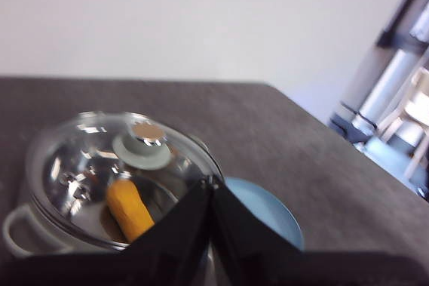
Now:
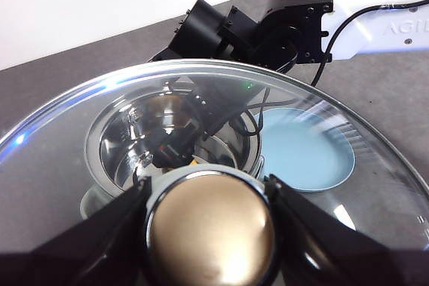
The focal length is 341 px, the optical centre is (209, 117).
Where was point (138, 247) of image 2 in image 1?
on the gripper
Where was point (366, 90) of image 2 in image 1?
[312, 187]
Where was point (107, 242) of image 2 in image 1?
on the gripper
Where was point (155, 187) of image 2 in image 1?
moved
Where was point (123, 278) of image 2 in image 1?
on the gripper
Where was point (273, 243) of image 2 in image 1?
on the gripper
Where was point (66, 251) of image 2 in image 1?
on the gripper
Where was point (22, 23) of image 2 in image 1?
out of view
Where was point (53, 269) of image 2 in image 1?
on the gripper
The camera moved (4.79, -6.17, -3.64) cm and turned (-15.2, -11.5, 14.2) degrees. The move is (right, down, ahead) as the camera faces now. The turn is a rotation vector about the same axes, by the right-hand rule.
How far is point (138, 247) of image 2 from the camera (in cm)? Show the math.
In image 1: it moves with the camera, so can't triangulate
Depth ~ 10.9 cm
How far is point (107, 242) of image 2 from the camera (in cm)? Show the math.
In image 1: it moves with the camera, so can't triangulate
Depth ~ 8.6 cm
